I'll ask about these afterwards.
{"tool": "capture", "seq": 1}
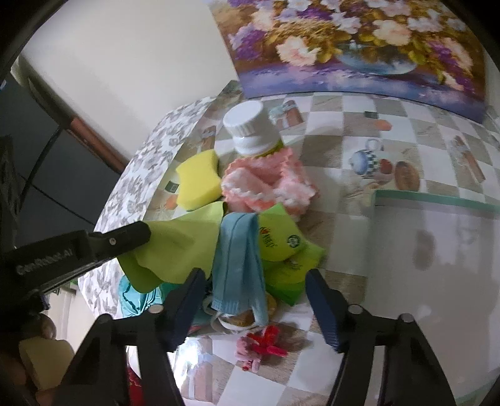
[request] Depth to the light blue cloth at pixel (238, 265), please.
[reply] 13.0 cm
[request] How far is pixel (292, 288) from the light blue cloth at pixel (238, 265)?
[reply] 6.9 cm
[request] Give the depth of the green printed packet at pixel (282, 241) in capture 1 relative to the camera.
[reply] 16.4 cm
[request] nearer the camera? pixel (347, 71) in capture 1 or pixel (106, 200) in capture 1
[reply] pixel (347, 71) in capture 1
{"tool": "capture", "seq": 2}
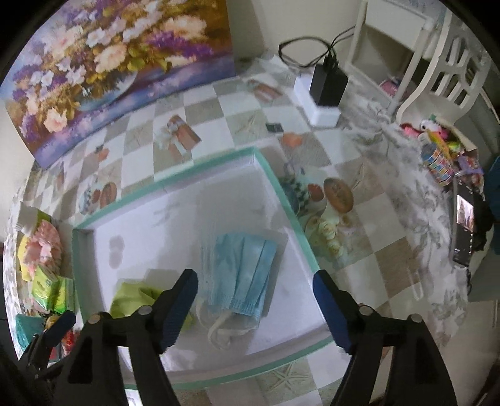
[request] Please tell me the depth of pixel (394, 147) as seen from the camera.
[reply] 26.2 cm
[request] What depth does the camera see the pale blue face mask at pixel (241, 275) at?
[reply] 17.4 cm
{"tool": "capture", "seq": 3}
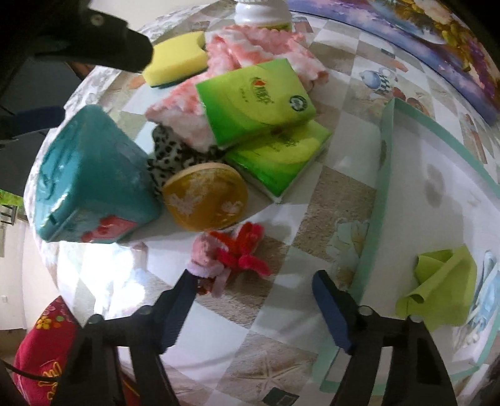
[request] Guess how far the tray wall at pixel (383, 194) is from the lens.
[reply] 10.2 cm
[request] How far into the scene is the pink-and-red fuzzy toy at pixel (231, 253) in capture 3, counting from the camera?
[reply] 11.4 cm
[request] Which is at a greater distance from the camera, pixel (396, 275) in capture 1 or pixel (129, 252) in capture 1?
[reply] pixel (396, 275) in capture 1
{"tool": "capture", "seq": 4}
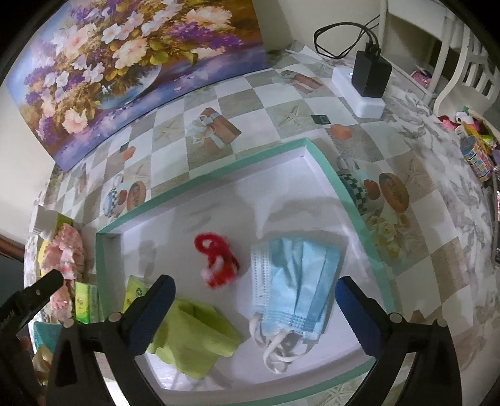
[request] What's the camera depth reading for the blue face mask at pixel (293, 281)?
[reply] 14.6 cm
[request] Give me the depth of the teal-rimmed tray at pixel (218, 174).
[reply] 19.4 cm
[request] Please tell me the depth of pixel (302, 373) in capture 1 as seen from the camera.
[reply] 14.3 cm
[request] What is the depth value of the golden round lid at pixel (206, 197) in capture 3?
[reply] 10.7 cm
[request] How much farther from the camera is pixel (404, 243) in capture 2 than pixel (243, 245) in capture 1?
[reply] 7.4 cm
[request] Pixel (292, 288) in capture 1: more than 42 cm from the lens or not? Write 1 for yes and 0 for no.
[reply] 0
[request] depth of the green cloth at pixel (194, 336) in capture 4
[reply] 13.6 cm
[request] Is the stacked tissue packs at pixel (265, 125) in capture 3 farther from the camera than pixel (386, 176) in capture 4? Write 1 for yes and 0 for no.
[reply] 0
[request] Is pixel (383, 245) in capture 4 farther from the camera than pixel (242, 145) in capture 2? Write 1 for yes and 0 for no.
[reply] 0
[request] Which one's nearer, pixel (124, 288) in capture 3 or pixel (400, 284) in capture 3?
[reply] pixel (400, 284) in capture 3
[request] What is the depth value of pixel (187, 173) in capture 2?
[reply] 21.5 cm
